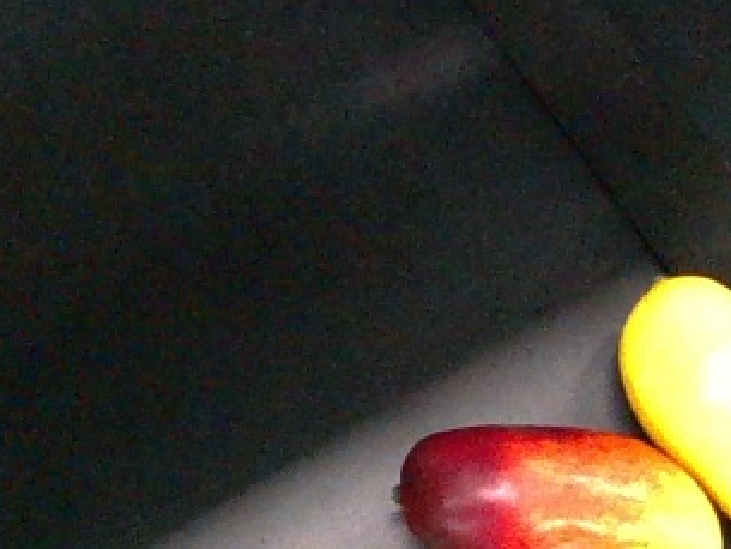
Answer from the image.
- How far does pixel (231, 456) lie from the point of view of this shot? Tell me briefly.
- I'd estimate 40.4 centimetres.
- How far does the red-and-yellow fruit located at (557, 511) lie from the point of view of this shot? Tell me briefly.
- Roughly 32.2 centimetres from the viewpoint.
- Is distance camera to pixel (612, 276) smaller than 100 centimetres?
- yes
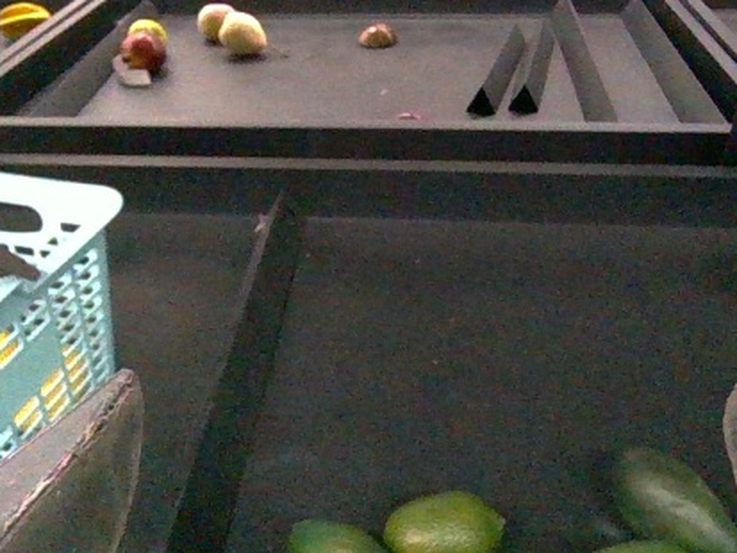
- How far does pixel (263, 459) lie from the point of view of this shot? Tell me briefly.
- I'd estimate 60.3 centimetres.
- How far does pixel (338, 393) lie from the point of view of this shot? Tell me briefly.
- Roughly 66.2 centimetres from the viewpoint.
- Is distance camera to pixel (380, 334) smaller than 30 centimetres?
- no
